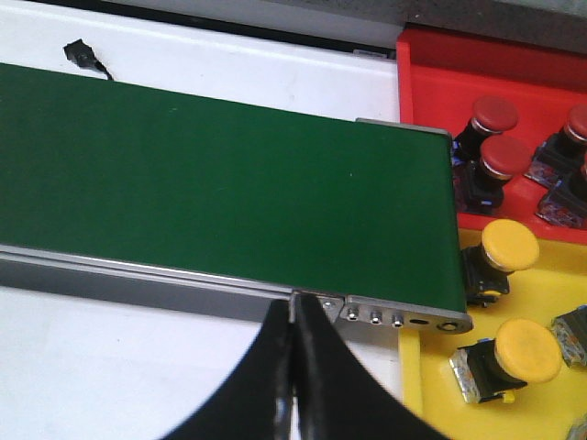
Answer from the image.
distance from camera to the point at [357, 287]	27.9 cm.
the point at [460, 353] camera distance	31.4 cm.
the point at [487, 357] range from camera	28.8 cm.
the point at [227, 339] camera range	32.3 cm.
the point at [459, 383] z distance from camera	31.6 cm.
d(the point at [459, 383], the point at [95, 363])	24.9 cm.
